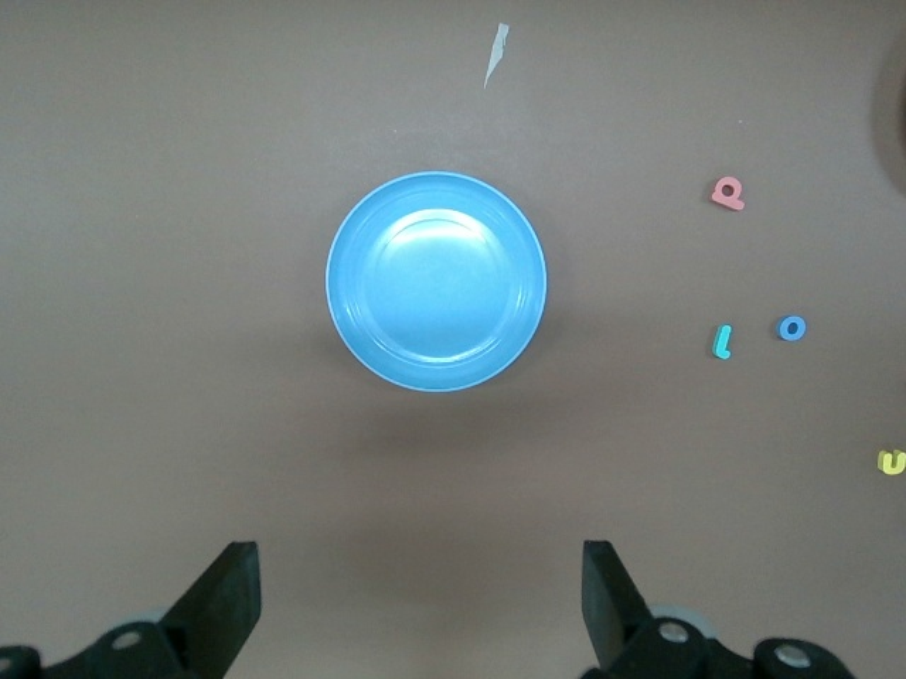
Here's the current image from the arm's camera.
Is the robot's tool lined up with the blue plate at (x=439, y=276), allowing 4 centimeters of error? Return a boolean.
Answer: False
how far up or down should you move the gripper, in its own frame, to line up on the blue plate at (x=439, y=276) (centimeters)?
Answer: up: 9.6
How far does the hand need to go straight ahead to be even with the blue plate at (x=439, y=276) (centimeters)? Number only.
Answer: 35.6
